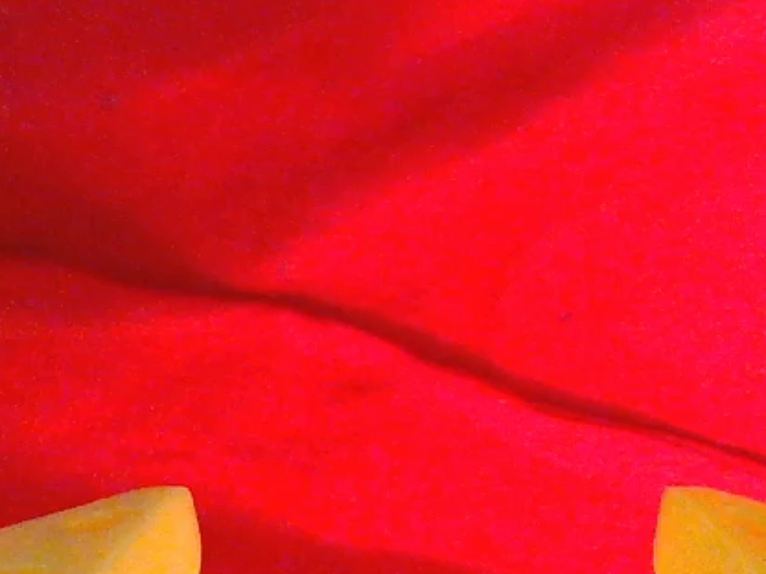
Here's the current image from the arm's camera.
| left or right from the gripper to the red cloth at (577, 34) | right |
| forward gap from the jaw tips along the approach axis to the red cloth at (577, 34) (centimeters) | 7.7 |
